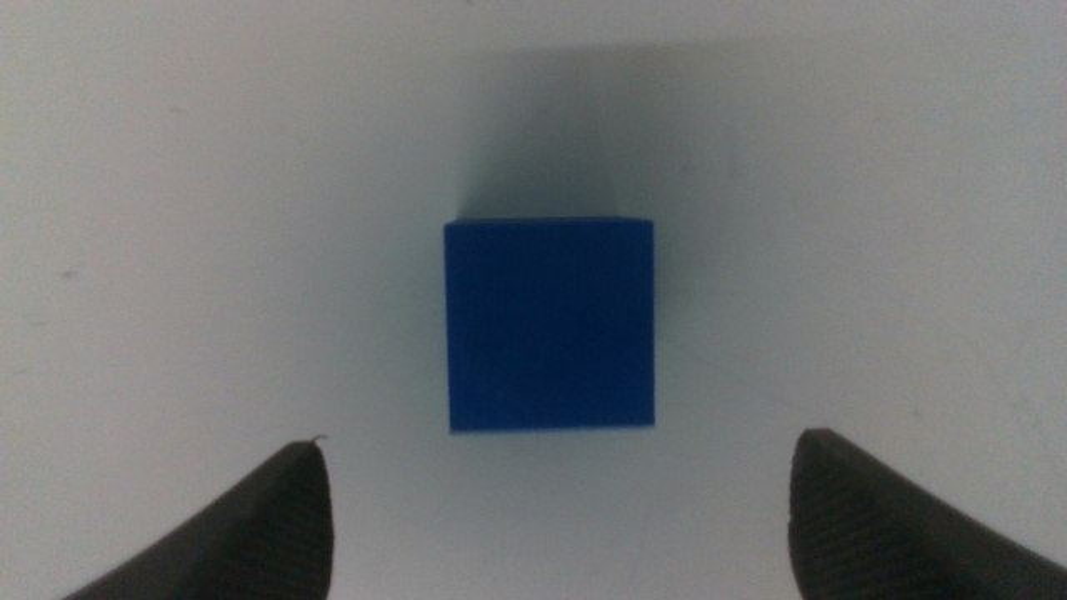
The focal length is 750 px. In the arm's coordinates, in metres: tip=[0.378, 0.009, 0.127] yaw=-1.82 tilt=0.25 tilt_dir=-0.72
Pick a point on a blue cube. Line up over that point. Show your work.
Blue cube: pixel (546, 275)
Where the gripper would land: (521, 391)
Gap right in the picture ≈ 0.006 m
Gap up in the picture ≈ 0.027 m
Picture right, in the arm's axes = (cos(yaw), sin(yaw)) = (cos(-1.82), sin(-1.82)) = (-0.247, -0.969)
Picture up, in the arm's axes = (-sin(yaw), cos(yaw)) = (0.969, -0.247)
Move = gap right × picture right + gap up × picture up = 0.006 × (-0.247, -0.969) + 0.027 × (0.969, -0.247) = (0.025, -0.012) m
Target = tip + move = (0.378, 0.009) + (0.025, -0.012) = (0.403, -0.003) m
Length of the move = √(0.025² + (-0.012)²) = 0.028 m
Lined up before the move (within 0.02 m)? 0.028 ≥ 0.02, so no
